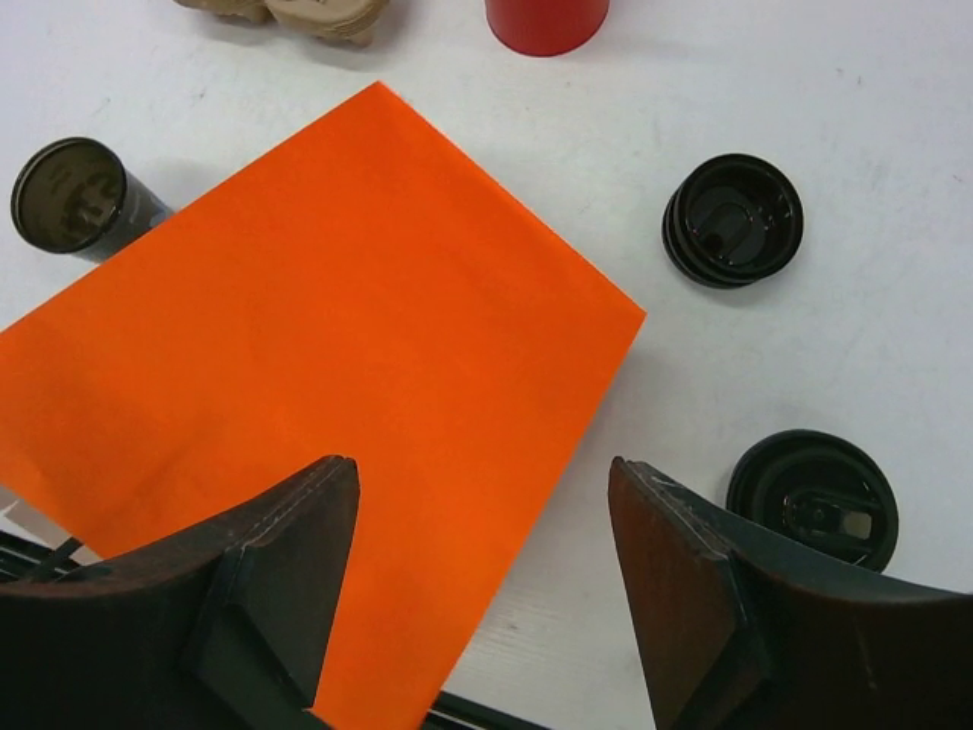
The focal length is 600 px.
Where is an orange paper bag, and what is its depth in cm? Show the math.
Location: (359, 303)
Endpoints: (137, 244), (528, 530)
Span in the image = √((528 - 137)² + (530 - 244)²) = 484 px
Actual span ≈ 22.7 cm
Depth = focal length × actual span / span in the image = 600 × 22.7 / 484 = 28.1 cm
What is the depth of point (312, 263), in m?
0.299
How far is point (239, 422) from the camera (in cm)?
26.3
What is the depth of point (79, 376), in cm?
24.9
